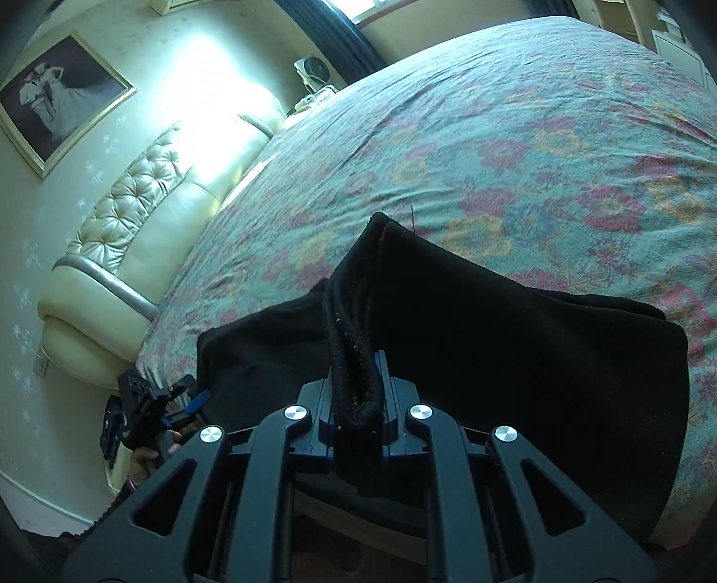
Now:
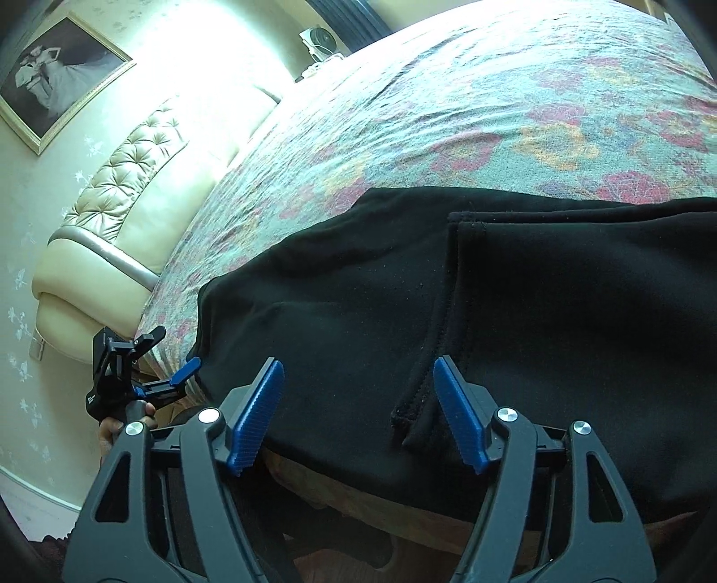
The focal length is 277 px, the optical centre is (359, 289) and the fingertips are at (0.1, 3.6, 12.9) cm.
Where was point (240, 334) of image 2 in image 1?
[232, 381]
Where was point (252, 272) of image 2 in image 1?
[239, 333]
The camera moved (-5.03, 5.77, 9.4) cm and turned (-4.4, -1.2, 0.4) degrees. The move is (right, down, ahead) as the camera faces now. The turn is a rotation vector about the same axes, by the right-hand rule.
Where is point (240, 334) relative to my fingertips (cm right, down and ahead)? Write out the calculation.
In image 1: (232, 381)
Lens distortion: too large to triangulate
Depth ≈ 26.9 cm
Right of the camera ≈ -12.4 cm
Down from the camera ≈ 4.7 cm
From the fingertips = (right, down, depth) − fingertips = (-12.4, 4.7, 26.9) − (0.1, 3.6, 12.9) = (-12.5, 1.1, 14.0) cm
Between the fingers? no
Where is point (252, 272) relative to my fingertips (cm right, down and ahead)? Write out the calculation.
In image 1: (239, 333)
Lens distortion: too large to triangulate
Depth ≈ 30.2 cm
Right of the camera ≈ -12.3 cm
Down from the camera ≈ -2.0 cm
From the fingertips = (right, down, depth) − fingertips = (-12.3, -2.0, 30.2) − (0.1, 3.6, 12.9) = (-12.4, -5.6, 17.3) cm
Between the fingers? no
